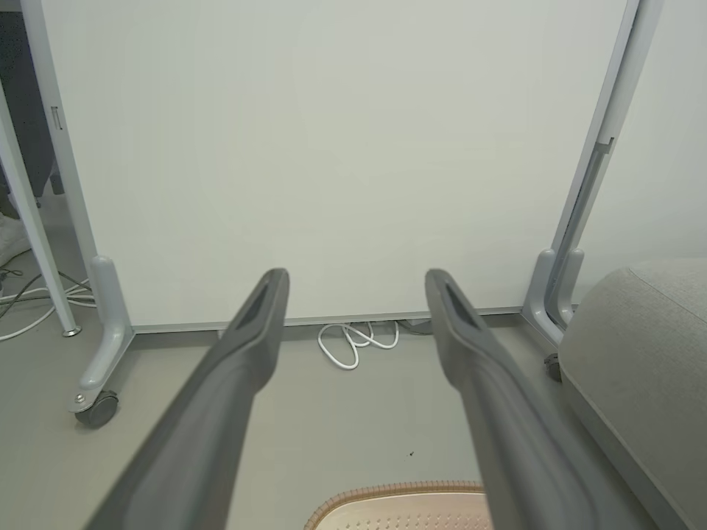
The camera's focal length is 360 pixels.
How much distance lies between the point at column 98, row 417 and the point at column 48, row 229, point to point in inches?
40
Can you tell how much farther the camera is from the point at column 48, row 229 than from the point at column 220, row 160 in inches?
26
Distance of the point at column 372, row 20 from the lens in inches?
22
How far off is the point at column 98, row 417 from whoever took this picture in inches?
25
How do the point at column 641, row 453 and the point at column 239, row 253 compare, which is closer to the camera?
point at column 641, row 453
